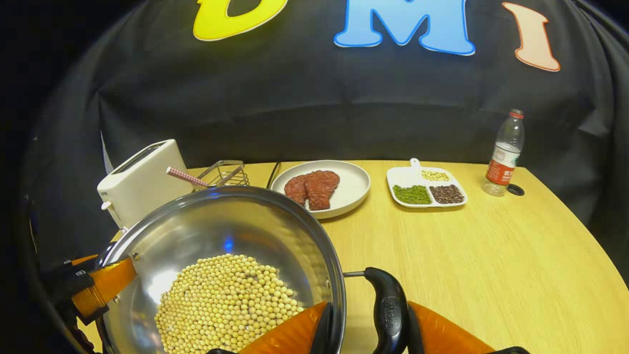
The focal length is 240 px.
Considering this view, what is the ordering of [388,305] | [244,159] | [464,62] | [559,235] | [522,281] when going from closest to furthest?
[388,305]
[522,281]
[559,235]
[464,62]
[244,159]

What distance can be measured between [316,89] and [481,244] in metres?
0.516

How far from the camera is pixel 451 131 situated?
0.502 metres

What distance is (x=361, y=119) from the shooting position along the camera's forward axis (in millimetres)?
549

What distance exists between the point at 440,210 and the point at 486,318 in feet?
0.802

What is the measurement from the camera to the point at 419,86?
18.52 inches

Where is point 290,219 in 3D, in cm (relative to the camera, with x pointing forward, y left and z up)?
(19.7, 2.2, -4.1)

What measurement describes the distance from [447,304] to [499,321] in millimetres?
78

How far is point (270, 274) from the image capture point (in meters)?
0.207

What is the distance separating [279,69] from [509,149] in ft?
1.839

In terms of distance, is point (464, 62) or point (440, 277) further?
point (464, 62)

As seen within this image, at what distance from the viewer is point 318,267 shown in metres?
0.161

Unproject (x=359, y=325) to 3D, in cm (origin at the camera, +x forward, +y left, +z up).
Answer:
(20.1, -4.2, -18.6)

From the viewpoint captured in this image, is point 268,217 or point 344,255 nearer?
point 268,217

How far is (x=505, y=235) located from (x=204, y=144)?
0.830 metres

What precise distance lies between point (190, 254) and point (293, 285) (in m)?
0.141

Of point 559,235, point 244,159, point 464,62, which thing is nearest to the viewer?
point 559,235

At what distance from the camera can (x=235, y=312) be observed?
17.1cm

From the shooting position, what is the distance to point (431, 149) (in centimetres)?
54.1

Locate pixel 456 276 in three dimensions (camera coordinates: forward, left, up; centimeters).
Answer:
(23.7, -18.8, -14.9)

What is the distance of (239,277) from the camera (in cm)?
20.9

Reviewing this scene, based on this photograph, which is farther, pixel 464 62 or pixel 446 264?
pixel 464 62

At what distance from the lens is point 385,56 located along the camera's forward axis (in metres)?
0.453
